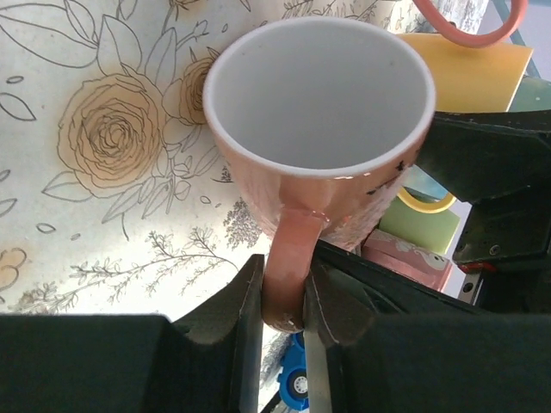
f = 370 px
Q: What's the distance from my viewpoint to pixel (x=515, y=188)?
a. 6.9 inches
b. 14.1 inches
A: a. 6.9 inches
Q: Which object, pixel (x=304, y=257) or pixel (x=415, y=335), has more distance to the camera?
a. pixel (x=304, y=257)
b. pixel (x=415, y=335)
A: a. pixel (x=304, y=257)
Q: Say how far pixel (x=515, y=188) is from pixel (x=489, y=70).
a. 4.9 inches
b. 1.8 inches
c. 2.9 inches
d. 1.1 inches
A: c. 2.9 inches
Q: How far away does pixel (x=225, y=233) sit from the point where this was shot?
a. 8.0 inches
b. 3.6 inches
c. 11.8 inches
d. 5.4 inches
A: a. 8.0 inches
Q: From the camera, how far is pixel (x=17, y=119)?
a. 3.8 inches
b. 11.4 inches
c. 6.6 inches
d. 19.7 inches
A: a. 3.8 inches
